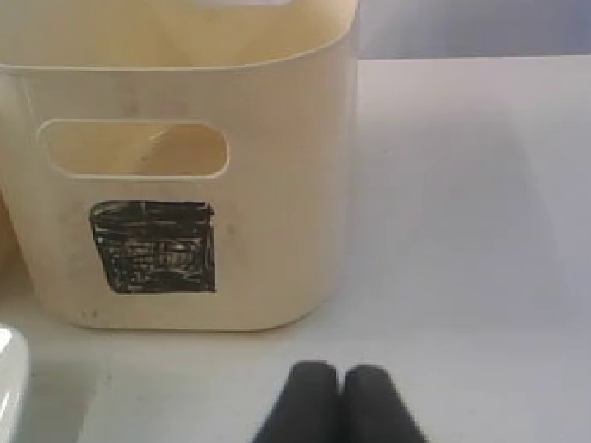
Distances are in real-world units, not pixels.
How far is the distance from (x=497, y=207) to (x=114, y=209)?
0.25 meters

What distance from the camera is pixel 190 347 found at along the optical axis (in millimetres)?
419

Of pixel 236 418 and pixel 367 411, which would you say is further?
pixel 236 418

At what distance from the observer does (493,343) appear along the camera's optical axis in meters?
0.41

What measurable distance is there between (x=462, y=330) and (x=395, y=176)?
0.518ft

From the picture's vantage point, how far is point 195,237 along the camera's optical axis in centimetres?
37.3

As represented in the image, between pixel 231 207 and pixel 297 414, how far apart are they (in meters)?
0.26

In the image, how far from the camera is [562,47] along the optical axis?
78.5cm

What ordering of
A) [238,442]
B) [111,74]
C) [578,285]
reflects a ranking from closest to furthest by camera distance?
[111,74] → [238,442] → [578,285]

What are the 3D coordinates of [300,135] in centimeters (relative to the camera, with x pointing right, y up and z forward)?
(0.2, 3.5, 34.2)

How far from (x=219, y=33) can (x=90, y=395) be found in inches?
11.03

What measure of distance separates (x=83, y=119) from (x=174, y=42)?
0.872 ft

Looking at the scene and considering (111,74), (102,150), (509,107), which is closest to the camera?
(111,74)

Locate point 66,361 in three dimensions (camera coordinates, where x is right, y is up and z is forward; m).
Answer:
(-0.109, -0.066, 0.416)

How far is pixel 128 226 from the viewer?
373 mm

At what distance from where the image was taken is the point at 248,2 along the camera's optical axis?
576 mm

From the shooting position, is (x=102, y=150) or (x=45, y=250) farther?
(x=102, y=150)

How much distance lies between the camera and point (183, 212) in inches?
14.33

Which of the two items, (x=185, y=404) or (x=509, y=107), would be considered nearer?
(x=185, y=404)

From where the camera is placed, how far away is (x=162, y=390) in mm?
394

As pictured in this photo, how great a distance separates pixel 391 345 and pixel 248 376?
0.231 ft

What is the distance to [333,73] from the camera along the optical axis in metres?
0.34

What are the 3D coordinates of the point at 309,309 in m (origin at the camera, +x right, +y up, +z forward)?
(0.007, -0.044, 0.422)
